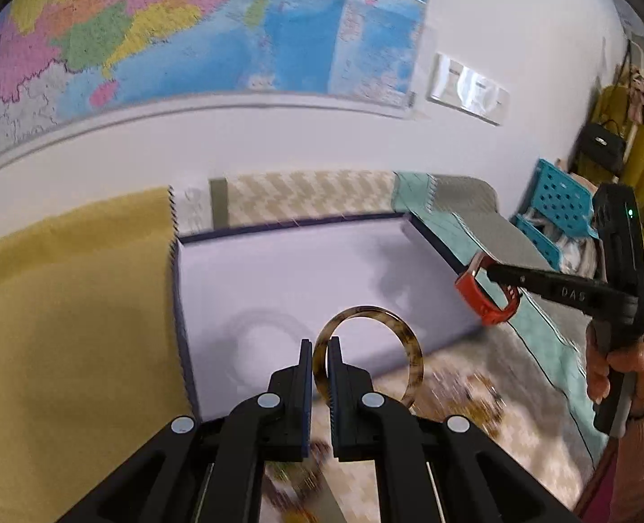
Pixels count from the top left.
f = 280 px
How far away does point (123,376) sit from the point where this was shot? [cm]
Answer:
Along the camera's viewing axis, point (123,376) is 16 cm out.
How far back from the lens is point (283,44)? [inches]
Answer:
From where the picture was taken, point (283,44) is about 10 in away.
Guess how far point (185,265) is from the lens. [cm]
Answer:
The distance from the camera to point (185,265) is 26 cm.
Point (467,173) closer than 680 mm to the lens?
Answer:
Yep.
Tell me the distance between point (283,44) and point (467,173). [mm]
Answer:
The distance separating point (283,44) and point (467,173) is roughly 466 mm.
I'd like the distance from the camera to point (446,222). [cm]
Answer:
The depth of point (446,222) is 41 cm.
